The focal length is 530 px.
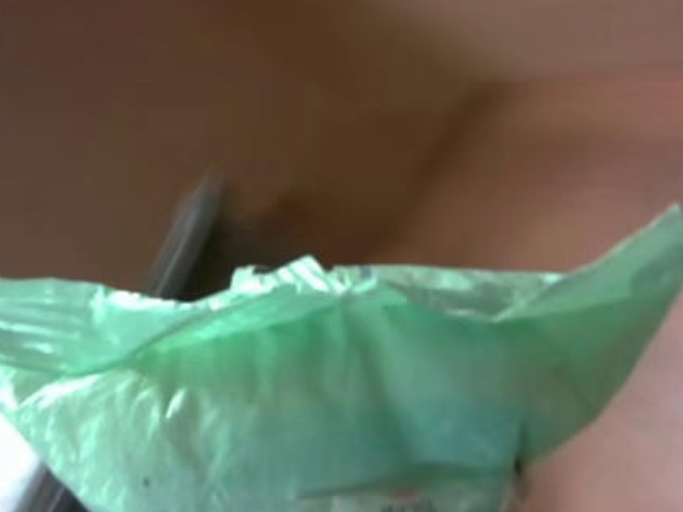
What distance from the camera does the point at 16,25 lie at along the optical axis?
68.0cm

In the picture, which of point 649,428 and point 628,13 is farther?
point 628,13

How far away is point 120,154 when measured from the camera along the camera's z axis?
29.31 inches

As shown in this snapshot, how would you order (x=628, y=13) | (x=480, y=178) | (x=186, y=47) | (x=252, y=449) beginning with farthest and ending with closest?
(x=186, y=47) → (x=480, y=178) → (x=628, y=13) → (x=252, y=449)

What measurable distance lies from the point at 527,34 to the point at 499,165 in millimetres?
152

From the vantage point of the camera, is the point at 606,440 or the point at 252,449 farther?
the point at 606,440

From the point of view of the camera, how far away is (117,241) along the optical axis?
774mm

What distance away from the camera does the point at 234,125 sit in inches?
29.83

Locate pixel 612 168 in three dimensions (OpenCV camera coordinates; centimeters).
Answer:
(24.3, -7.8, 46.6)

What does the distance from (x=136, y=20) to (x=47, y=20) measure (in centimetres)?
11.0

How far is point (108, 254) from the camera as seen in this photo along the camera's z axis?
776 millimetres

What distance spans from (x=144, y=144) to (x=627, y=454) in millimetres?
685

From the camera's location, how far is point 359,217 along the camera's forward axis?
2.703ft

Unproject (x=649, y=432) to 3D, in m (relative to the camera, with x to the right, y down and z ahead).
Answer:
(0.191, 0.109, 0.317)

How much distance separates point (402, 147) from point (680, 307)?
0.522 meters

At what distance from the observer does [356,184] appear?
809 millimetres

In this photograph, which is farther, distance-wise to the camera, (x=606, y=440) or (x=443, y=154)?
(x=443, y=154)

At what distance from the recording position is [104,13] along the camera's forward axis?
2.269 feet

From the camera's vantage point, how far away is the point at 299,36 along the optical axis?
2.413 ft

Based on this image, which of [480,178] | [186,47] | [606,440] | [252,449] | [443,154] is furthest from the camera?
[443,154]

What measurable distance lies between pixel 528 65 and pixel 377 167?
0.266m

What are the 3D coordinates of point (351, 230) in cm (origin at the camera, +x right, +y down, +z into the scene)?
(1.5, -4.0, 82.6)

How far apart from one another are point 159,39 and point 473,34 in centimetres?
41.3
